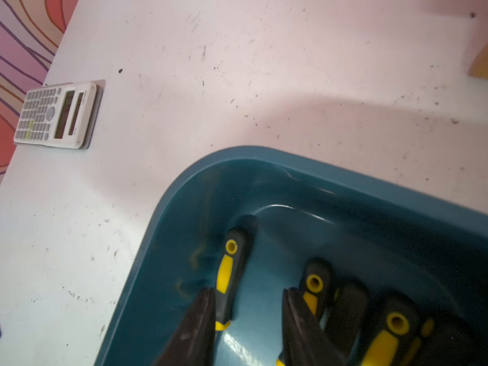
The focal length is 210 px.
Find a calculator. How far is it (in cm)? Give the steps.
Pixel: (56, 109)
Edges: (52, 146), (58, 85)
Size in the image = sqrt((58 - 52)^2 + (146 - 85)^2) = 61 px
Actual size: about 8.4 cm
Distance from the camera = focal length * actual size / size in the image = 210 * 8.4 / 61 = 28.9 cm
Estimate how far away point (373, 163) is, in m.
0.130
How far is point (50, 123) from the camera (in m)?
0.285
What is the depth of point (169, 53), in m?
0.225
